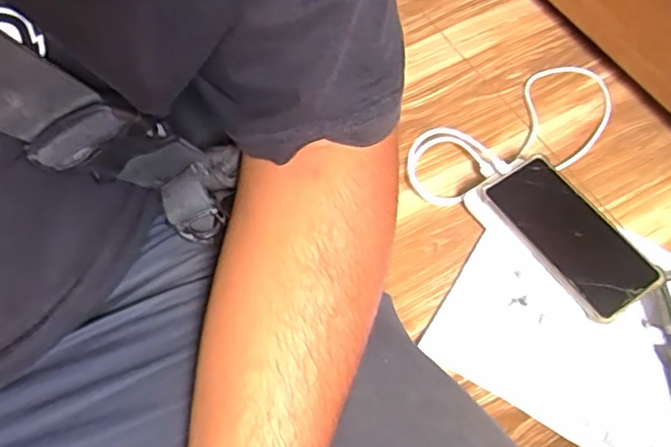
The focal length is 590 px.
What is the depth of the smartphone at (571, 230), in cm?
54.0
